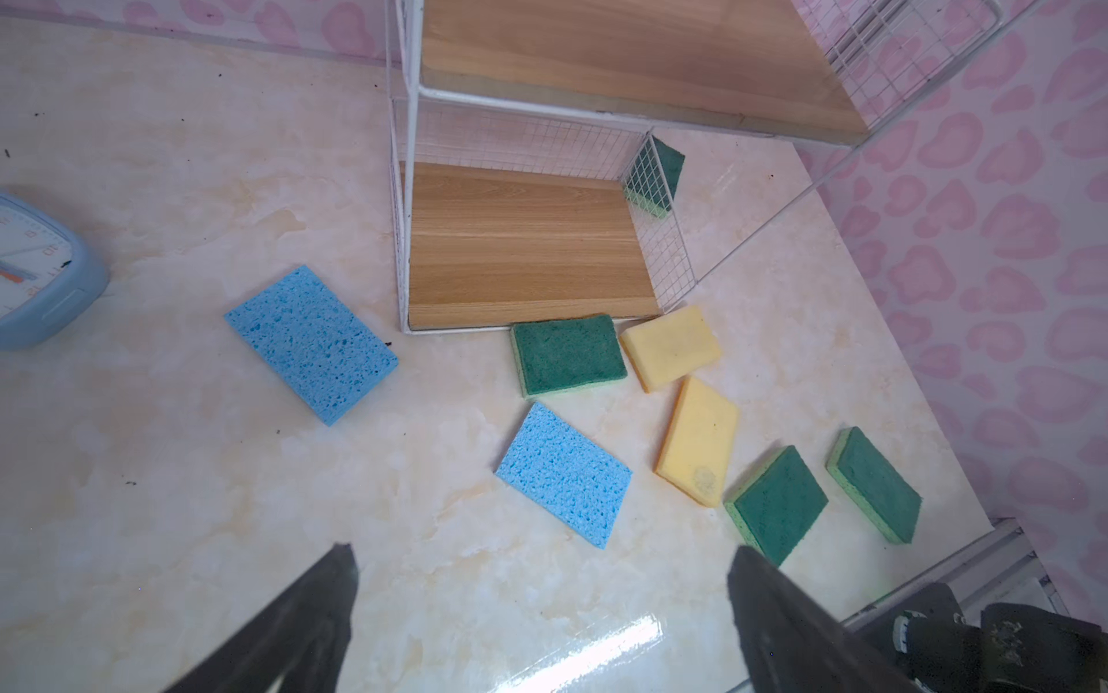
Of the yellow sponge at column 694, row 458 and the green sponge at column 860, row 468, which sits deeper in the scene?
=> green sponge
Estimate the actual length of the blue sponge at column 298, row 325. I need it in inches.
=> 4.8
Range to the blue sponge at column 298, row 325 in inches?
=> 13.1
